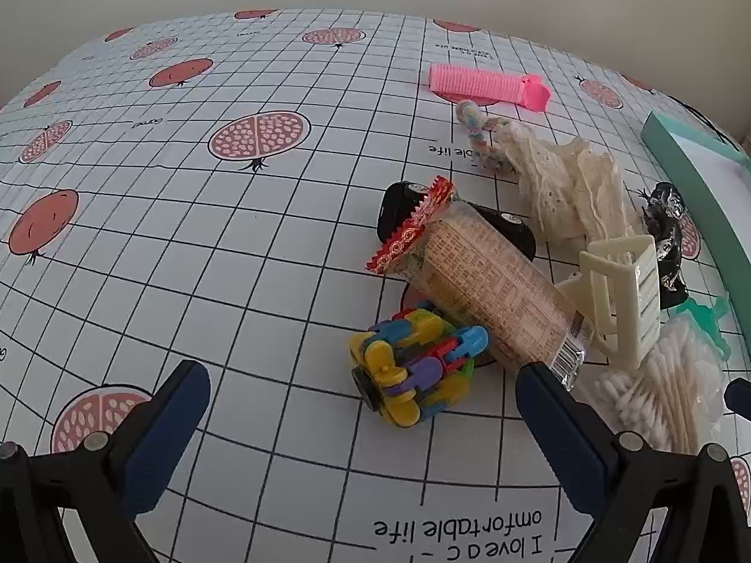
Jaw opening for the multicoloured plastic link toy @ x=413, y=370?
4.7 centimetres.
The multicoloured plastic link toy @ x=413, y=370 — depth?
10.6 centimetres.
